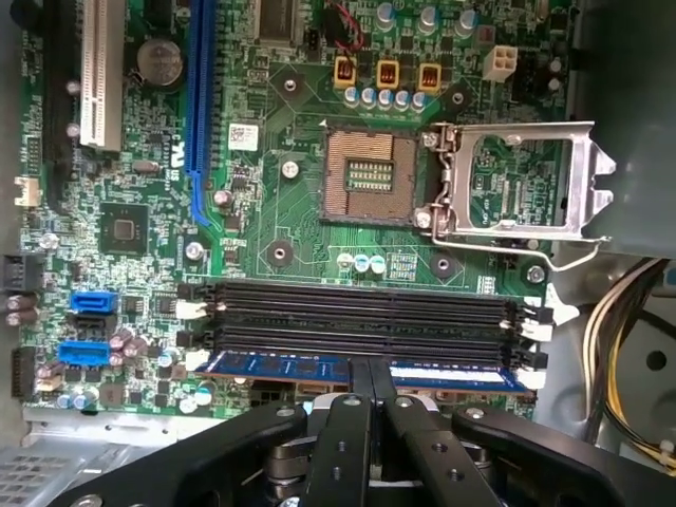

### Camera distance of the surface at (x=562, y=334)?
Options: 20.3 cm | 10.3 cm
20.3 cm

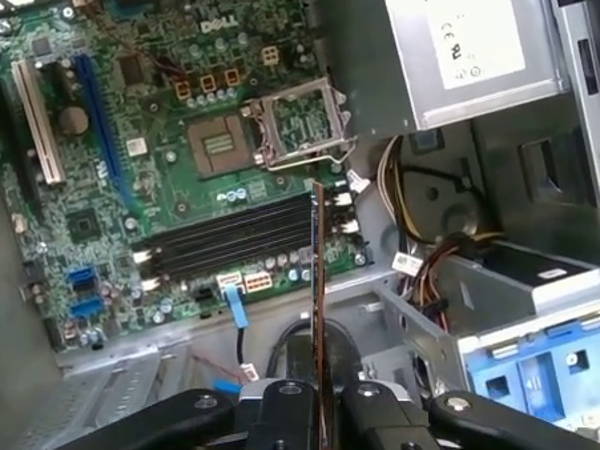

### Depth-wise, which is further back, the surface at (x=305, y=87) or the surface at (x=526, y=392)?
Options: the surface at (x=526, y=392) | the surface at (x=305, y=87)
the surface at (x=305, y=87)

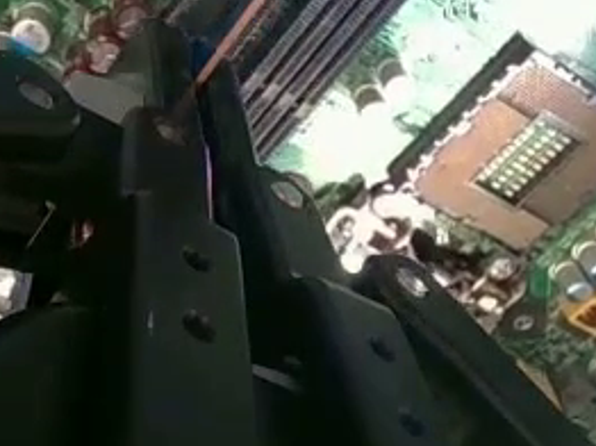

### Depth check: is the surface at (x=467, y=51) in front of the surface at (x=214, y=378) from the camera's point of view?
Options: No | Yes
No

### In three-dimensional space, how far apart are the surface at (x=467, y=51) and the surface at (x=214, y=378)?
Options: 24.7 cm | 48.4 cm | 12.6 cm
12.6 cm

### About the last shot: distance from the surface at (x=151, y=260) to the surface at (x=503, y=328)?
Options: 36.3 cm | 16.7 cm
16.7 cm

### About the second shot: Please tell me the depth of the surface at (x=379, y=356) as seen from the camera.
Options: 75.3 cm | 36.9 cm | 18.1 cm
36.9 cm

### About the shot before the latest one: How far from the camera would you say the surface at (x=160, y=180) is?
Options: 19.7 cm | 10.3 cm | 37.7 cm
37.7 cm

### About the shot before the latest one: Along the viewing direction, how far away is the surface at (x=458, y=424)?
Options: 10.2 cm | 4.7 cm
10.2 cm

